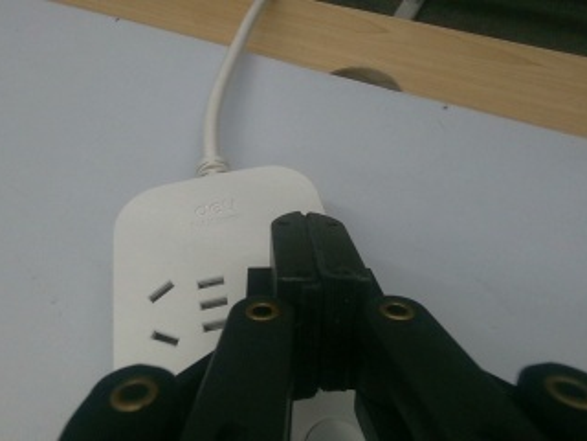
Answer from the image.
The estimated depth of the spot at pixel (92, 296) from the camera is 5.5 inches.
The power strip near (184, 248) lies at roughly 4.6 inches from the camera.
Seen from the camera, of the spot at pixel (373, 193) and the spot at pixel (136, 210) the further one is the spot at pixel (373, 193).
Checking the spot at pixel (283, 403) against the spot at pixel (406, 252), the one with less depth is the spot at pixel (283, 403).
